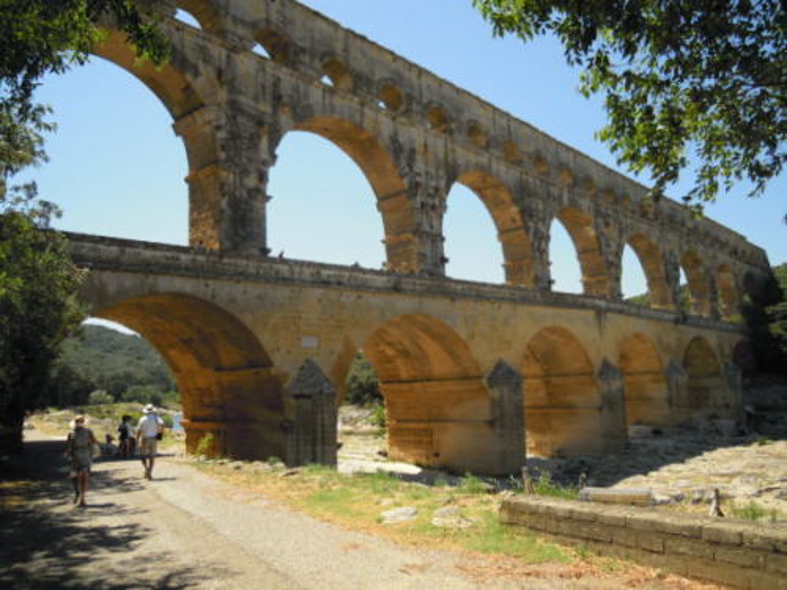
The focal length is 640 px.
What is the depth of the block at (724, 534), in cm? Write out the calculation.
Opposite edges: (702, 530), (743, 540)
Actual span: about 38.2 cm
Apparent span = sqrt((743 - 702)^2 + (540 - 530)^2) = 42 px
Depth = focal length * actual span / apparent span = 640 * 38.2 / 42 = 582.1 cm
